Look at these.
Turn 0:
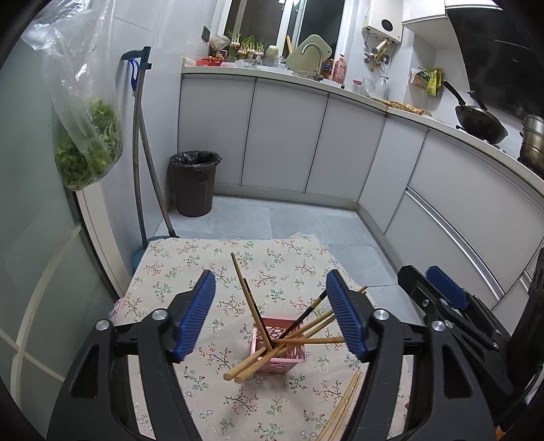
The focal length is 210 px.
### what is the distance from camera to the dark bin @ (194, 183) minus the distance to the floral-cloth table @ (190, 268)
0.502 m

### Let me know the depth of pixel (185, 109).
0.965 m

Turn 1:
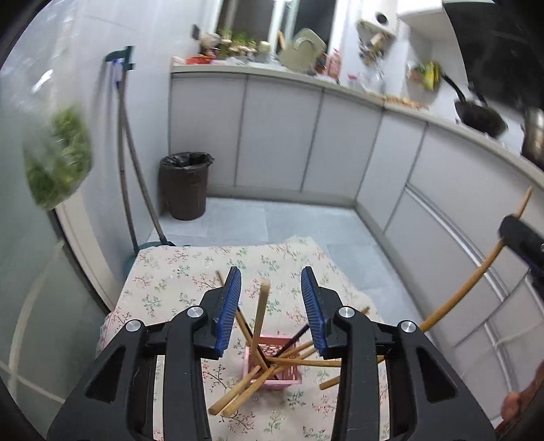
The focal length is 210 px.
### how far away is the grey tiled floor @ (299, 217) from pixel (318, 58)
1.273 m

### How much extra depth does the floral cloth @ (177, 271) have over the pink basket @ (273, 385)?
0.221 m

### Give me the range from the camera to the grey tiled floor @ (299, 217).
1.232 m

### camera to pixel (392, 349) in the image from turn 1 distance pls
0.062 m

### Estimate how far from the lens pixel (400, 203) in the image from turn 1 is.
0.929 m

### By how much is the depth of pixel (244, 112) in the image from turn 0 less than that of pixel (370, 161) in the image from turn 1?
0.174 m

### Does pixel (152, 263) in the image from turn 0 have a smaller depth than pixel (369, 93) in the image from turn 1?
Yes

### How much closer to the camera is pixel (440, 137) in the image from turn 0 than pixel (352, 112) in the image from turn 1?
0.367 m

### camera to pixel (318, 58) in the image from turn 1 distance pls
1.243 m

